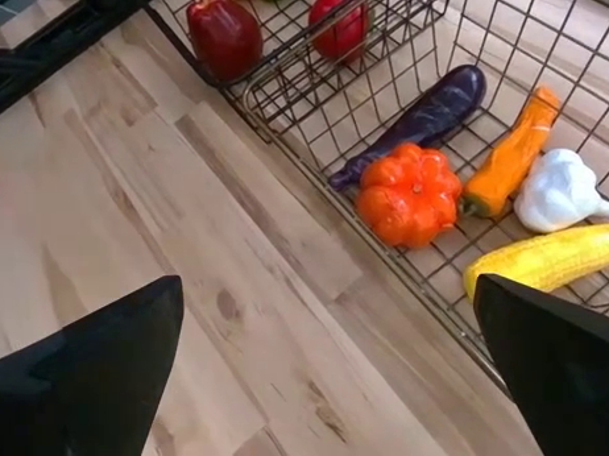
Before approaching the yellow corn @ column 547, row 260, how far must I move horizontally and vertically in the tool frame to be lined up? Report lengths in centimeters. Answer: right: 17 centimeters / down: 7 centimeters
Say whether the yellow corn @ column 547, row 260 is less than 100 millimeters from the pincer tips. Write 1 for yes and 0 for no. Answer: 0
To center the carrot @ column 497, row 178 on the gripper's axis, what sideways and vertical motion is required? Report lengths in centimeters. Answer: right: 15 centimeters / down: 3 centimeters
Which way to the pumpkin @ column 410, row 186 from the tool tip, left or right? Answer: right
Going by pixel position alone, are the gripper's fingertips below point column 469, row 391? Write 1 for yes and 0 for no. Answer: 0
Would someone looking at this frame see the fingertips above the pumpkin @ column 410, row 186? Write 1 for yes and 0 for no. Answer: 0
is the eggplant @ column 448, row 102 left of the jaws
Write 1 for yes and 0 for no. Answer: 0
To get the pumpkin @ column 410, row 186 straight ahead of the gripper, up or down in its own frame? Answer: down
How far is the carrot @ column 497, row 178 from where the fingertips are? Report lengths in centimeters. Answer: 27 centimeters
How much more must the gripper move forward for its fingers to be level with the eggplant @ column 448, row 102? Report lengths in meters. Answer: 0.29 meters
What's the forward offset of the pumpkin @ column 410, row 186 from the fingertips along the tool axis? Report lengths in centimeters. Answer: 22 centimeters
